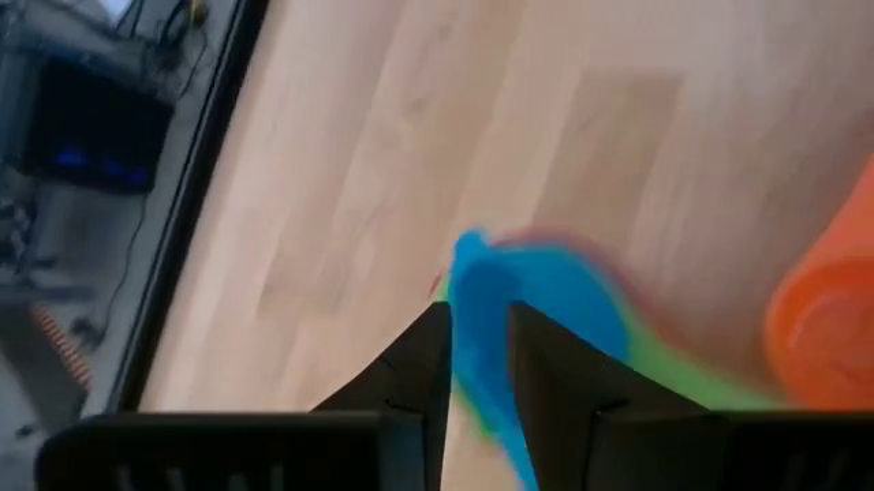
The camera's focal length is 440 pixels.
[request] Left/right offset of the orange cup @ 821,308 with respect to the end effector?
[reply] Approximately 12.7 centimeters right.
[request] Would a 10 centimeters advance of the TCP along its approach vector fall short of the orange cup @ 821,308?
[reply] no
